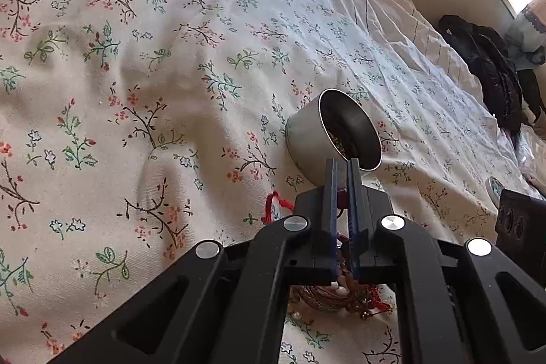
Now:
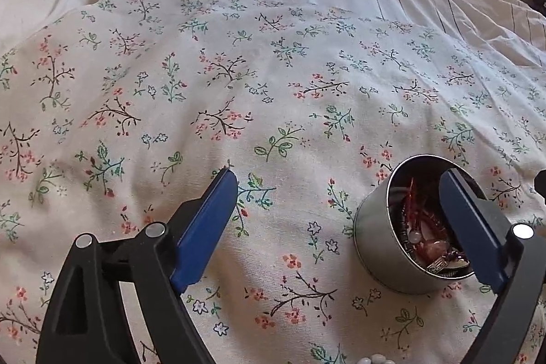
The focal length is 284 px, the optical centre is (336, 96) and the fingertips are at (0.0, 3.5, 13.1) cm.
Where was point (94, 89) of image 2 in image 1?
out of view
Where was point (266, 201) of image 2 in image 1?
[235, 93]
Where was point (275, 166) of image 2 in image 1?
[241, 73]
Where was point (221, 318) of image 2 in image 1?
[198, 175]
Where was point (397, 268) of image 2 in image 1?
[317, 162]
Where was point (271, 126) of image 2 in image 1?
[237, 47]
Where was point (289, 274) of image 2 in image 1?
[252, 144]
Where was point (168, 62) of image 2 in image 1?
out of view
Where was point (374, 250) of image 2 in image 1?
[302, 146]
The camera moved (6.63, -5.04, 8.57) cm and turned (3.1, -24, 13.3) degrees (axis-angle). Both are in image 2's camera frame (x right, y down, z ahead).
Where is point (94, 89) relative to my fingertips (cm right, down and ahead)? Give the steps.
Match in image 1: out of view, so can't triangulate
Depth ~ 21.0 cm
Right of the camera ~ -24.7 cm
Down from the camera ~ -0.7 cm
Offset = (right, down, depth) - fingertips = (-24.7, -0.7, 21.0) - (0.0, 3.5, 13.1) = (-24.7, -4.2, 7.9) cm
Between the fingers? no
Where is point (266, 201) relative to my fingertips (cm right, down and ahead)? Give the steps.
Match in image 1: (235, 93)
Lens distortion: small
With the camera's turn undone = (235, 93) rotated by (-3.1, 24, -13.3) degrees = (361, 117)
Disparity in x = 361 - 266 = 95 px
Pixels from centre = 361 - 336 = 25 px
Depth = (focal length * move right - pixels from centre * move ahead) / disparity = (284 * 6.63 - 25 * 8.57) / 95 = (1882.92 - 214.25) / 95 = 1668.67 / 95 = 17.6 cm
Right of the camera ~ -4.6 cm
Down from the camera ~ 7.0 cm
Offset = (right, down, depth) - fingertips = (-4.6, 7.0, 17.6) - (0.0, 3.5, 13.1) = (-4.6, 3.5, 4.5) cm
Between the fingers? no
